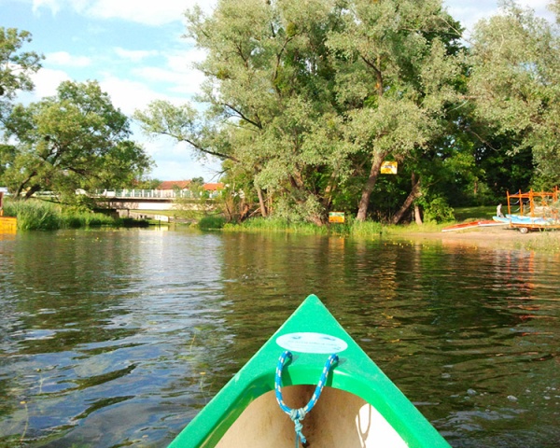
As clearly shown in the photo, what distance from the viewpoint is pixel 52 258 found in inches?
499

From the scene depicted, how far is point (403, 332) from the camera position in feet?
18.5

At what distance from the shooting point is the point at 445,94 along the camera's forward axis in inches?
880

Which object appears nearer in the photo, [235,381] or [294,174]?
[235,381]

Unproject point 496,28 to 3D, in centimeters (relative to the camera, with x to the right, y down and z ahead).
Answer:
(699, -633, 1691)

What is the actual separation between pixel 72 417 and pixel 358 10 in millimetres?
21942

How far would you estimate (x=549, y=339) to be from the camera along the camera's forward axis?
5.46 meters

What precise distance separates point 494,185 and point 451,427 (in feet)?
123

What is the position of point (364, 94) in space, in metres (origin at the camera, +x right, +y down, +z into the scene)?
(3.92, -6.00, 24.25)

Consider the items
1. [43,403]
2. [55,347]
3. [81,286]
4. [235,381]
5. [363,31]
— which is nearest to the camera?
[235,381]

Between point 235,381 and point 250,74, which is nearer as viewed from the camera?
point 235,381

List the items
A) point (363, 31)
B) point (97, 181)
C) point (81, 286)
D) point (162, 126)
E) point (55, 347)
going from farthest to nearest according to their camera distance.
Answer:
point (97, 181) → point (162, 126) → point (363, 31) → point (81, 286) → point (55, 347)

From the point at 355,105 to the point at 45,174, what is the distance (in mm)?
22341

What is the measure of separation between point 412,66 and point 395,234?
787 centimetres

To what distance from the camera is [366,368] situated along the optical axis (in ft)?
8.50

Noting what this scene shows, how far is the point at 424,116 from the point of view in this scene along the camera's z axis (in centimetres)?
2178

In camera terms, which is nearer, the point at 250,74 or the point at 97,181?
the point at 250,74

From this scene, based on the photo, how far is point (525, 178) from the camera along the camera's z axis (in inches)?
1400

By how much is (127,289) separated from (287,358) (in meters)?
6.30

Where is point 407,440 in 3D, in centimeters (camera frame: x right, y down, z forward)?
(53, 90, 217)

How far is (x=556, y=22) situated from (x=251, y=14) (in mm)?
13013

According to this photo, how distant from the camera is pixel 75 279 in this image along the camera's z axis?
9.35 metres

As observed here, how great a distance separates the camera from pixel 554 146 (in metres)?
17.2
